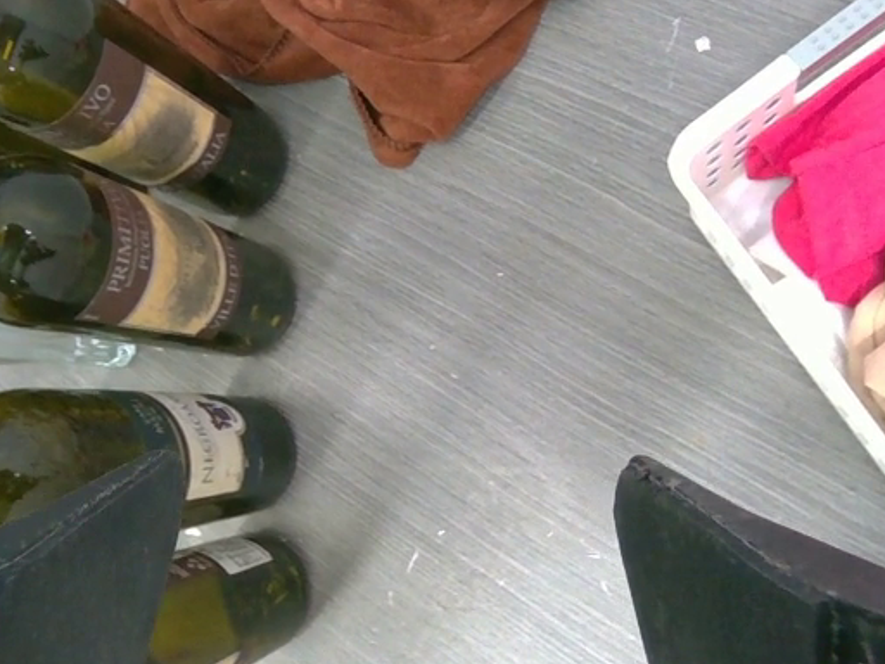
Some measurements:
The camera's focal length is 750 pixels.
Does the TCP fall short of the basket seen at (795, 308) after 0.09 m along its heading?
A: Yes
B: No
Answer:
A: Yes
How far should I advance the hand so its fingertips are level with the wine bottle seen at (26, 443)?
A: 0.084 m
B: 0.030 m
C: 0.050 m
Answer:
A: 0.084 m
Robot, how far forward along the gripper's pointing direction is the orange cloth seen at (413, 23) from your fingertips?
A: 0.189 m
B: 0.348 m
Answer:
B: 0.348 m
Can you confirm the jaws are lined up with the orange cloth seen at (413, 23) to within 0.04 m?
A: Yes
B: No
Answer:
B: No
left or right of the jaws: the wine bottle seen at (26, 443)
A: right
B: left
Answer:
B: left
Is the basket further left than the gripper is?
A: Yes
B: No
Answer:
B: No
